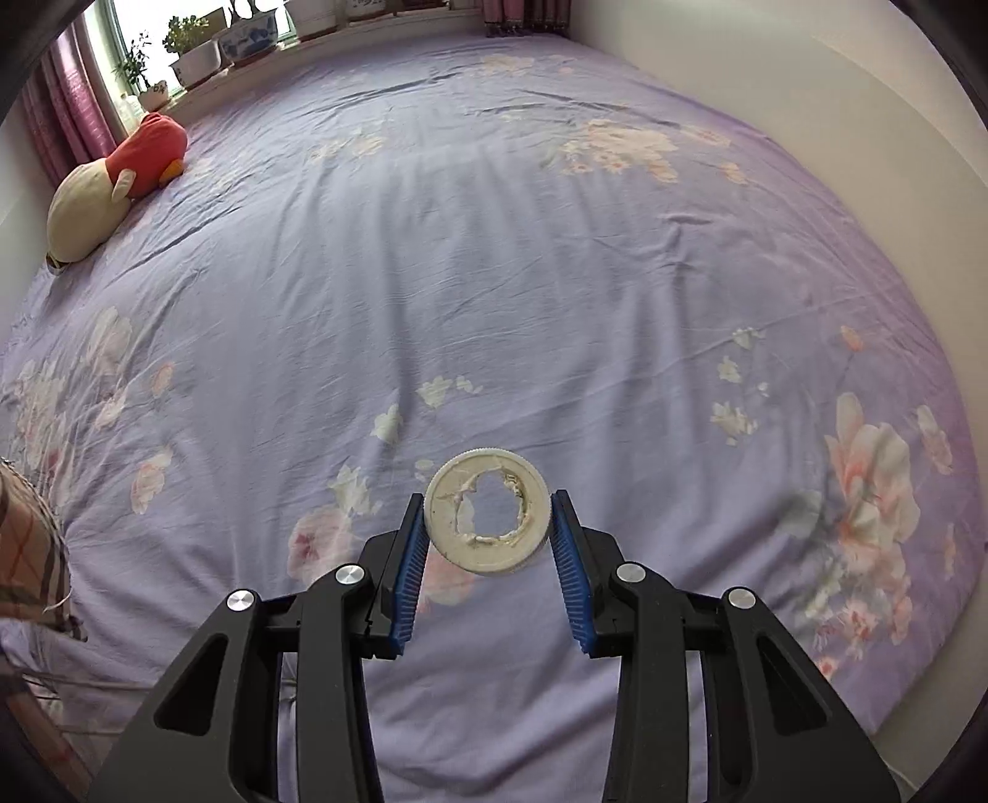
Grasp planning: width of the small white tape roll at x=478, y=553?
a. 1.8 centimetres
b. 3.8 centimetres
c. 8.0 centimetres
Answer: b
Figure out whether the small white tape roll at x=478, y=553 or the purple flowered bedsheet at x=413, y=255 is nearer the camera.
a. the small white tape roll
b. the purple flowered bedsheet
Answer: a
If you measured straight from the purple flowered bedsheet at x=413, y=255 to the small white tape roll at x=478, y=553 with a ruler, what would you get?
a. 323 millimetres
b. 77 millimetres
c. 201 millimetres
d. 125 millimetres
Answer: a
